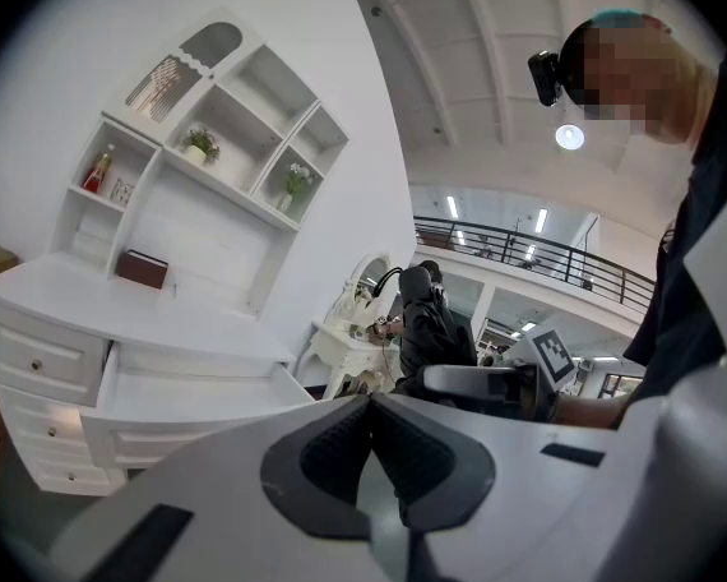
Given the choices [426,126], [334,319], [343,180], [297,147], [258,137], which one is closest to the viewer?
[258,137]

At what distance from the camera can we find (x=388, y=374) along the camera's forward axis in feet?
6.359

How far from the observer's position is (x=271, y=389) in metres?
0.646

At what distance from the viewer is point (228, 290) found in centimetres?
97.2

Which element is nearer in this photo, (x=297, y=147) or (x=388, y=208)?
(x=297, y=147)

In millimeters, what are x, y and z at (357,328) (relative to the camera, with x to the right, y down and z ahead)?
(-55, 358, 1801)

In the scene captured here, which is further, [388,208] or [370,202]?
[388,208]

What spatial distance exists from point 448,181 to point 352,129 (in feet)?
15.304

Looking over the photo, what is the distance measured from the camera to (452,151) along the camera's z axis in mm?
4584

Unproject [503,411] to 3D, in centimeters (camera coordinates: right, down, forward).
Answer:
(13.6, 11.7, 14.4)

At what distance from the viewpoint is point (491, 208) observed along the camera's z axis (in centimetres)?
461.9

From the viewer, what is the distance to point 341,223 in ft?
4.798

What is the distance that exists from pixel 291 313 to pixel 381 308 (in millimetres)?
1236

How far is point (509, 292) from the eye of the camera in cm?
331.7

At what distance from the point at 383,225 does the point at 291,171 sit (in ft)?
3.880

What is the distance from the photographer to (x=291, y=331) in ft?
4.584

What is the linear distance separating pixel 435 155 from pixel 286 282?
602.2 centimetres

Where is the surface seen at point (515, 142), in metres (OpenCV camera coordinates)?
(4.007, -3.968, 3.529)

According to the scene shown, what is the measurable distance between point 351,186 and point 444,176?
480.0 centimetres

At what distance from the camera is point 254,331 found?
30.75 inches

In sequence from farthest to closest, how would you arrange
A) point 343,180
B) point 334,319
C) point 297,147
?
1. point 334,319
2. point 343,180
3. point 297,147

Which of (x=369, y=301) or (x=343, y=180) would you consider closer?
(x=343, y=180)

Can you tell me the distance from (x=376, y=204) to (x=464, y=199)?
15.453 feet
